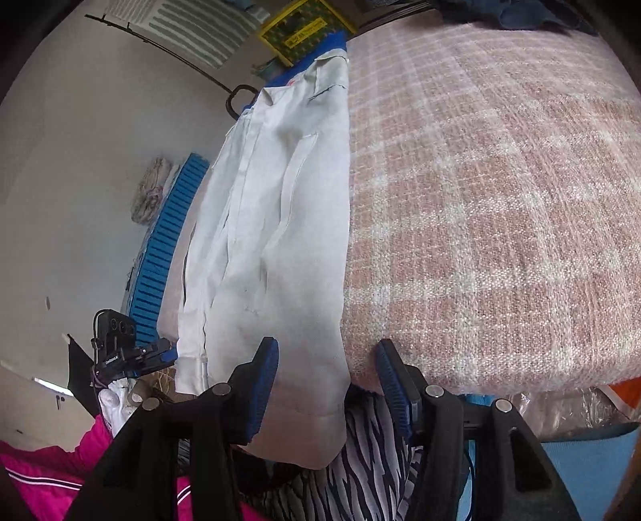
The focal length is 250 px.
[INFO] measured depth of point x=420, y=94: 16.3 cm
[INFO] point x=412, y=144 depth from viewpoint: 15.4 cm
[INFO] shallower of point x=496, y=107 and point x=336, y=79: point x=496, y=107
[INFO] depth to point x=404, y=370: 9.4 cm
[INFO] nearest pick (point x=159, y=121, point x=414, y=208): point x=414, y=208
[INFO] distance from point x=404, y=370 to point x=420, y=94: 22.2 cm
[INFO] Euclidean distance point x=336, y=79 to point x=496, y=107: 22.5 cm
